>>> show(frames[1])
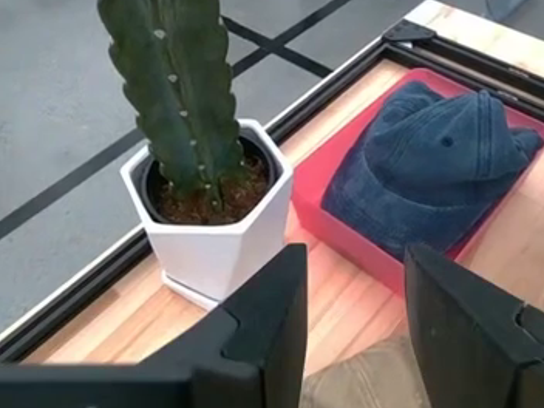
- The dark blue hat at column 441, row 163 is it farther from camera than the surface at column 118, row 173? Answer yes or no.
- no
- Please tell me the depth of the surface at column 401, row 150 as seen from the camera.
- 47.7 cm
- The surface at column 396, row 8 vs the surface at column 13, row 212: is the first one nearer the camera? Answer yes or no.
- no
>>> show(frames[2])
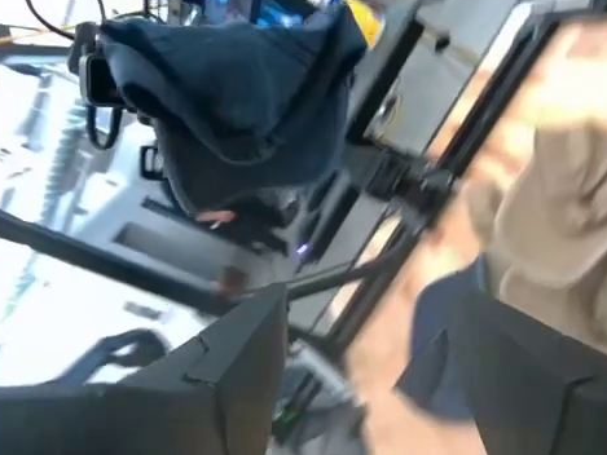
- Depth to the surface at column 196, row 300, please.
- 79.4 cm
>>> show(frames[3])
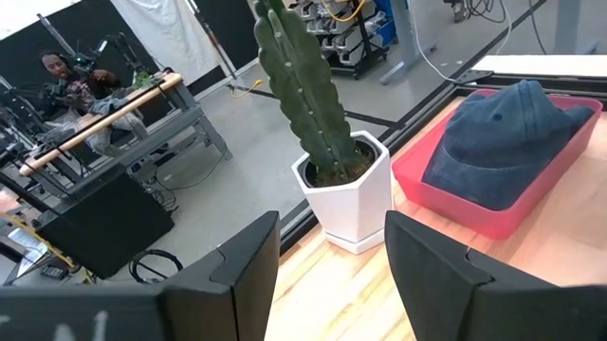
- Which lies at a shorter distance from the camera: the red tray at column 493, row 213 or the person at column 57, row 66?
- the red tray
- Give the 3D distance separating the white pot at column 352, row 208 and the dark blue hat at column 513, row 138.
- 22.4 cm
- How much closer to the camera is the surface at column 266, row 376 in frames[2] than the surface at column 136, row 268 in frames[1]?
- 46.2 cm
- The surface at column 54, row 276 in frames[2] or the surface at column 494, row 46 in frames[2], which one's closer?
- the surface at column 494, row 46 in frames[2]
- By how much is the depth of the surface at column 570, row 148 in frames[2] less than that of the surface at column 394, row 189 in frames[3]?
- 9.2 cm
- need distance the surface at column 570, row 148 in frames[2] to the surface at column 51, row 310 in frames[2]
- 526.0 cm
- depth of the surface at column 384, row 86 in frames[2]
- 105.6 cm
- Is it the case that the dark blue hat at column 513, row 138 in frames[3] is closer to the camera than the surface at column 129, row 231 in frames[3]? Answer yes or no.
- yes
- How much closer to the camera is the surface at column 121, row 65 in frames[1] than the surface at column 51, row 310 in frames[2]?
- 436.5 cm
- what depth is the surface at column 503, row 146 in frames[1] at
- 43.4 cm
